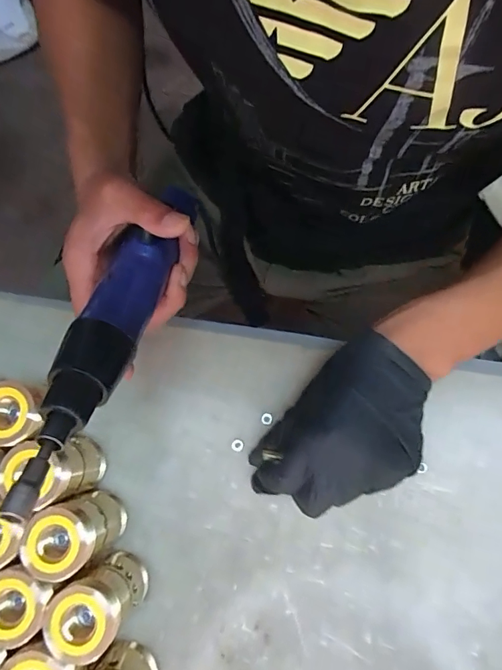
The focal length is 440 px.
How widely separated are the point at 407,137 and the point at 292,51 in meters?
0.10

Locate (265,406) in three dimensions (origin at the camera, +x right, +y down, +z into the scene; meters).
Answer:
(0.011, 0.055, 0.338)

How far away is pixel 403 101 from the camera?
0.869 feet

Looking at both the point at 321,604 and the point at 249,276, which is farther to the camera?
the point at 249,276

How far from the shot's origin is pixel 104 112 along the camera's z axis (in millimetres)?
355

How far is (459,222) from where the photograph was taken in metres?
0.51

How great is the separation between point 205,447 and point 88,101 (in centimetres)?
29.0

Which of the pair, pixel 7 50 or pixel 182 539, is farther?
pixel 7 50

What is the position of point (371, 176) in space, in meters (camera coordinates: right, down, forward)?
(0.097, -0.127, 0.354)

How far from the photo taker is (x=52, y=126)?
4.935 ft

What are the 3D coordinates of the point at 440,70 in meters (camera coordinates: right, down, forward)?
(0.103, -0.144, 0.240)

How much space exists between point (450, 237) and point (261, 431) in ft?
1.10

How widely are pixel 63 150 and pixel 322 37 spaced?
1538 mm

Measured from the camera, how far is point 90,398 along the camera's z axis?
0.22 metres

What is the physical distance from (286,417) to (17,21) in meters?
1.67

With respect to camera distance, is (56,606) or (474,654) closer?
(56,606)

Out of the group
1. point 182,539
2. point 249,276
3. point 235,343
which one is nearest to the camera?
point 182,539

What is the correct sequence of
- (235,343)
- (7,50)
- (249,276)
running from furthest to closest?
(7,50) → (249,276) → (235,343)

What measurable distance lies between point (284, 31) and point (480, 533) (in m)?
0.35

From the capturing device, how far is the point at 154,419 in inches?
13.40

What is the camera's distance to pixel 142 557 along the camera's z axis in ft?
1.06

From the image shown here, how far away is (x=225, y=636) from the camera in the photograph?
30.8 centimetres

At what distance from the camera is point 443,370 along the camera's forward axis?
29.5 cm
